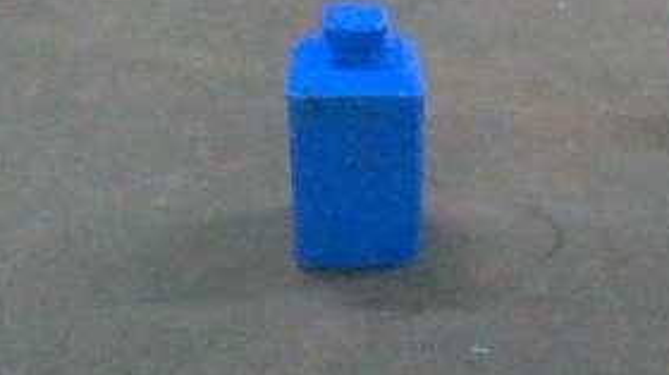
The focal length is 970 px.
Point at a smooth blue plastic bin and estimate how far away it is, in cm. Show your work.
Position in the image: (354, 77)
Opposite edges: (356, 3), (356, 266)
Size in pixels = 266 - 3 = 263 px
Real size: about 9.5 cm
Distance = focal length * real size / size in pixels = 970 * 9.5 / 263 = 35.0 cm
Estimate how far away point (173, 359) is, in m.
0.316
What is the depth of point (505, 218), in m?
0.393
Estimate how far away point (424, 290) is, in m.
0.350
